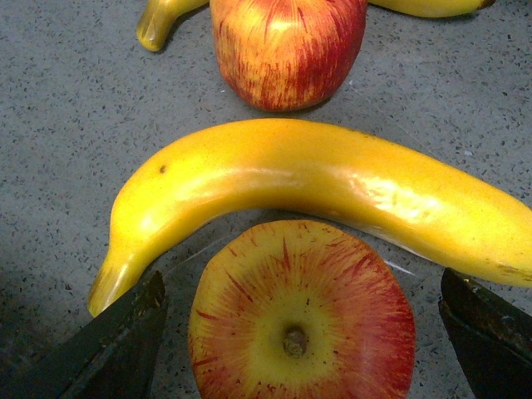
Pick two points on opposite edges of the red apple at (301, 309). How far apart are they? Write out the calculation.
Actual size ≈ 6.2 cm
Endpoints: (191, 309), (410, 309)
Apparent size = 410 − 191 = 219 px
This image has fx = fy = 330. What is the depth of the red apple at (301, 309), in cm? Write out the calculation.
Distance = focal length × actual size ÷ apparent size = 330 × 6.2 ÷ 219 = 9.3 cm
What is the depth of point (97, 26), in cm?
21.3
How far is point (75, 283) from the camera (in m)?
0.159
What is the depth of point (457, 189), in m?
0.126
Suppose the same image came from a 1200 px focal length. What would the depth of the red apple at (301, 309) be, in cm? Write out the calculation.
Distance = focal length × actual size ÷ apparent size = 1200 × 6.2 ÷ 219 = 34.0 cm
